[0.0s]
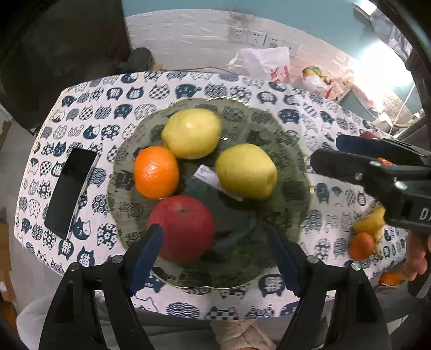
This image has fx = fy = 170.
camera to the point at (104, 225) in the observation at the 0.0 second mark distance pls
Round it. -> Looks like 19 cm.
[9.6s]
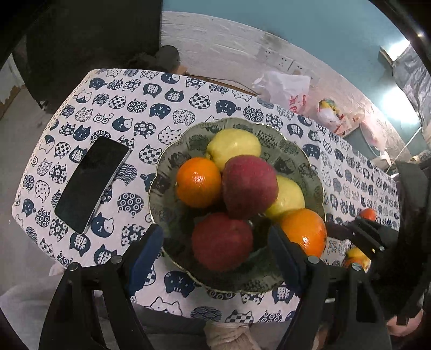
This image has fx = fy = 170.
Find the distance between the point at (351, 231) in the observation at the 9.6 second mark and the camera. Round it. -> 13 cm, roughly.
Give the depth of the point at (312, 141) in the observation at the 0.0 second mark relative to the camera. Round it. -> 24 cm.
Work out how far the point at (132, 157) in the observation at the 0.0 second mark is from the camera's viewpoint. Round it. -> Its depth is about 21 cm.
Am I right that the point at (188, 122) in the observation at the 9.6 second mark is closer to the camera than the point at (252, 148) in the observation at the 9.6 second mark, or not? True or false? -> false
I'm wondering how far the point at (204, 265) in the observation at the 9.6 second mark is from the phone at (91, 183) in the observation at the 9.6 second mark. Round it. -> Best guess: 20 cm.
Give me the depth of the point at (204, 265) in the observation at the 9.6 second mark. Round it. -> 16 cm, roughly.
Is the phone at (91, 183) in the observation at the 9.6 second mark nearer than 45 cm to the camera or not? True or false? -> true
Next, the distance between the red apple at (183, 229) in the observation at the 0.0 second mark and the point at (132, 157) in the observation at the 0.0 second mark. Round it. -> About 14 cm, straight-line.
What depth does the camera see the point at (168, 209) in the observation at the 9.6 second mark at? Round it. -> It's about 22 cm away.
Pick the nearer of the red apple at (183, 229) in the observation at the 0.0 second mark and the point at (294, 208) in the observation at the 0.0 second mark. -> Looks like the red apple at (183, 229) in the observation at the 0.0 second mark.
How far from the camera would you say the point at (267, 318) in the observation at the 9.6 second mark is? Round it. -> It's roughly 17 cm from the lens.
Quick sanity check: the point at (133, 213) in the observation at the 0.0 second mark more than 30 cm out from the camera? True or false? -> false
